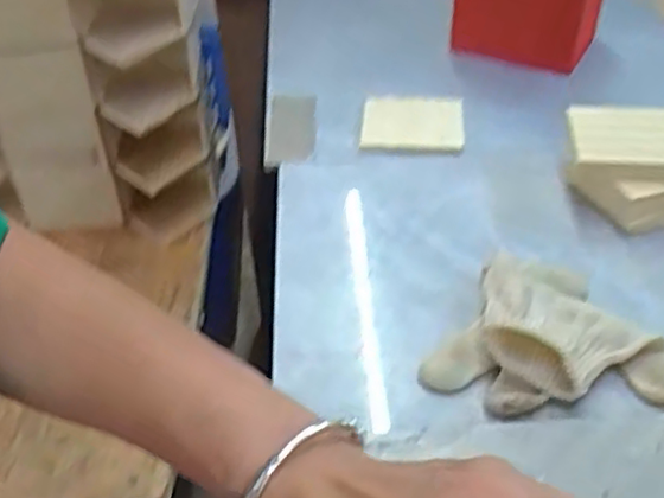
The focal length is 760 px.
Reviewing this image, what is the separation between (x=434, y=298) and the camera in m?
0.506

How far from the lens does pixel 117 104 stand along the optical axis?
2.796 feet

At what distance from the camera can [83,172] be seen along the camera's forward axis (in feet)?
2.977

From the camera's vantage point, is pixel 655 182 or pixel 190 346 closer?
pixel 190 346

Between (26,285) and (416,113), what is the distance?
41.0 centimetres

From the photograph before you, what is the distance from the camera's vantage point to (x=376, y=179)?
60.4cm

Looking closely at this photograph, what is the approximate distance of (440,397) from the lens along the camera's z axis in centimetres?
43.7

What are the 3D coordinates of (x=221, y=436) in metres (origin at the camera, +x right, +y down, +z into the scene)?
(-0.041, 0.069, 0.279)

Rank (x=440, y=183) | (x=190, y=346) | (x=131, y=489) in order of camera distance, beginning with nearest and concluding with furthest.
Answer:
(x=190, y=346) → (x=440, y=183) → (x=131, y=489)

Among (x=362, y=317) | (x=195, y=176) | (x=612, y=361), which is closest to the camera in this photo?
(x=612, y=361)

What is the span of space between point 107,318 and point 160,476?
0.401 m

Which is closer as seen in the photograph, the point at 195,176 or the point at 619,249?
the point at 619,249

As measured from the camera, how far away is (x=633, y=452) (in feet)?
1.308

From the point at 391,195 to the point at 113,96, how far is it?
416mm

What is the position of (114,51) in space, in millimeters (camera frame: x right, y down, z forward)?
(-231, -210, 801)

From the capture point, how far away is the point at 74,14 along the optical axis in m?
0.794

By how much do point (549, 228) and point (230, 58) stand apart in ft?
2.043

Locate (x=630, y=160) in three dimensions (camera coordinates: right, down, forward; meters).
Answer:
(0.206, -0.061, 0.539)

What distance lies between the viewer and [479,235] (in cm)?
54.3

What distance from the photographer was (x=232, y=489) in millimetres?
276

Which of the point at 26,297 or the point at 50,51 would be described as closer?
the point at 26,297

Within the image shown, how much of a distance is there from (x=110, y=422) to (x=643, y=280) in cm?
36.1

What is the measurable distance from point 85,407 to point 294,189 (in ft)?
1.044
